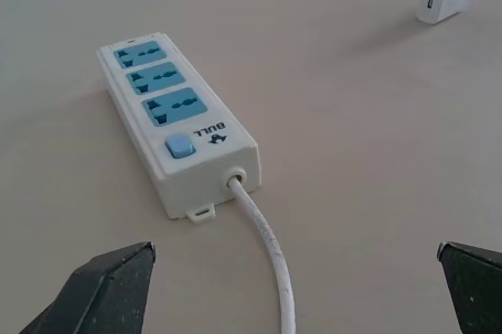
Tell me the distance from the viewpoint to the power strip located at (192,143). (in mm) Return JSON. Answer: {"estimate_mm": 231}
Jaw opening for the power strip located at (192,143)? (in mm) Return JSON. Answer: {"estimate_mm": 56}
